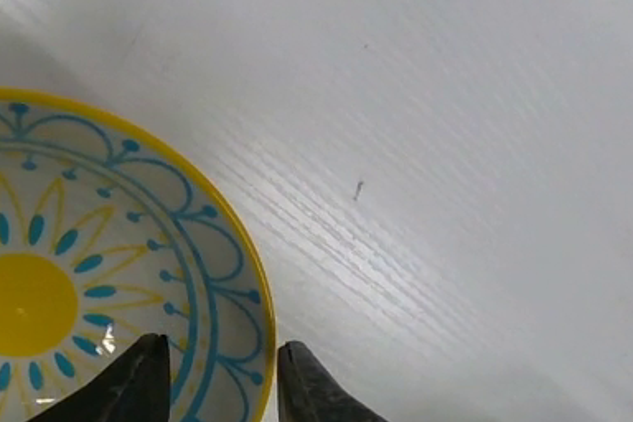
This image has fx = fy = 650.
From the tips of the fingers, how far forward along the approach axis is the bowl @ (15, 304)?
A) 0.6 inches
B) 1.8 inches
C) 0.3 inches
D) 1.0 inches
D
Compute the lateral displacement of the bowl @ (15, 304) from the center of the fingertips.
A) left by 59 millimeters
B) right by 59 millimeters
A
